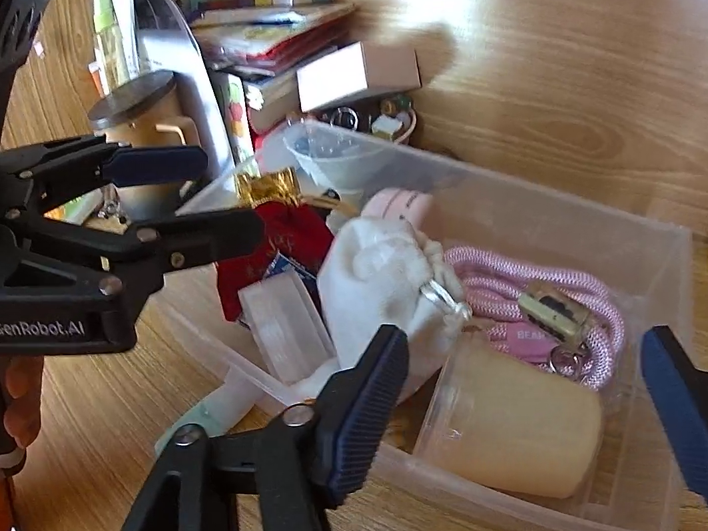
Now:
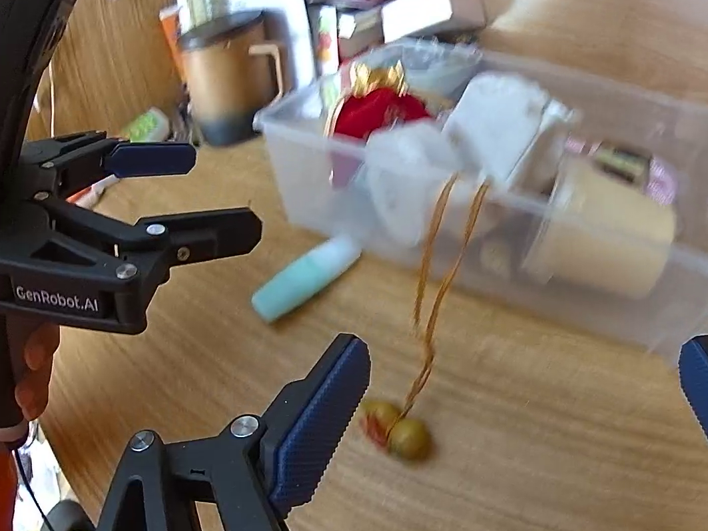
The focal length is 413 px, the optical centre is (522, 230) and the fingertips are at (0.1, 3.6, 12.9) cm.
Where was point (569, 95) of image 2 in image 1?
[502, 204]
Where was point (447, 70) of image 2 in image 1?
[364, 154]
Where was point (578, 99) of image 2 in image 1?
[512, 210]
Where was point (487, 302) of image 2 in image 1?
[380, 477]
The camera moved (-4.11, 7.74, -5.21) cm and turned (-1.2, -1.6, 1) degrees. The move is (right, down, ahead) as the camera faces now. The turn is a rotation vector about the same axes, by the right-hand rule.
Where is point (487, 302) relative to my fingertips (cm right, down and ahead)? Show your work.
In image 1: (380, 477)
Lens distortion: too large to triangulate
Depth ~ 22.4 cm
Right of the camera = (x - centre x) * depth / focal length = (487 - 522) * 22.4 / 413 = -1.9 cm
Down from the camera = (y - centre y) * depth / focal length = (302 - 230) * 22.4 / 413 = 3.9 cm
From the fingertips = (right, down, depth) - fingertips = (-1.9, 3.9, 22.4) - (0.1, 3.6, 12.9) = (-2.0, 0.3, 9.5) cm
Between the fingers? no
